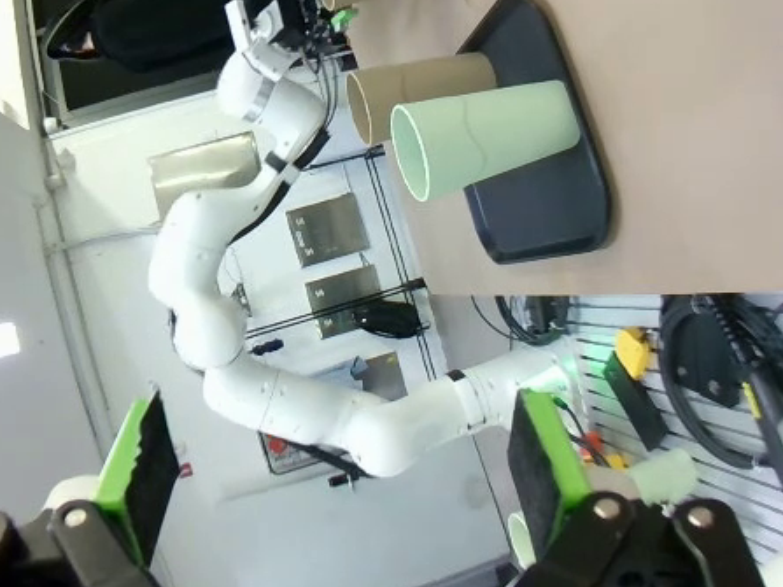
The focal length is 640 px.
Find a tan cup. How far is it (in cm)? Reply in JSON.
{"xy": [377, 90], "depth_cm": 65.4}
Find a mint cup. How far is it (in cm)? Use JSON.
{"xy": [454, 142], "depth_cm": 51.1}
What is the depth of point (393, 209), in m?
4.334
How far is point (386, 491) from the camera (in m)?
4.105
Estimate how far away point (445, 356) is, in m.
4.065
